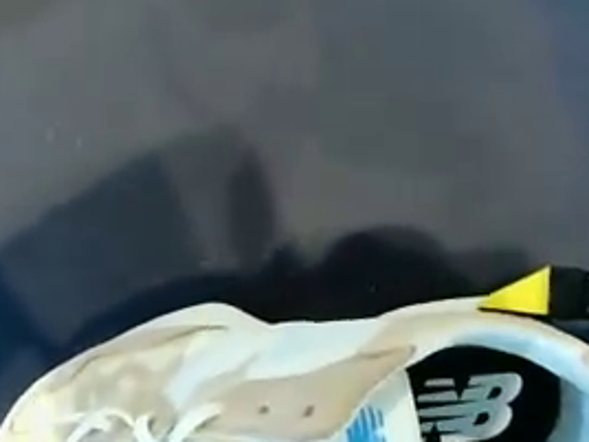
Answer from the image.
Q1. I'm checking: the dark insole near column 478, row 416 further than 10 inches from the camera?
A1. No

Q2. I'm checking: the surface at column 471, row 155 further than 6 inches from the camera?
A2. Yes

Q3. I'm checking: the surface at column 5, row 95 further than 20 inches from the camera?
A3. No

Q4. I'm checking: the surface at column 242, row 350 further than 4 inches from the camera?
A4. Yes

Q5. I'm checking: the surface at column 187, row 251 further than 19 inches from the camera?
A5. No

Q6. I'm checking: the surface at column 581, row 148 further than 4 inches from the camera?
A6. Yes

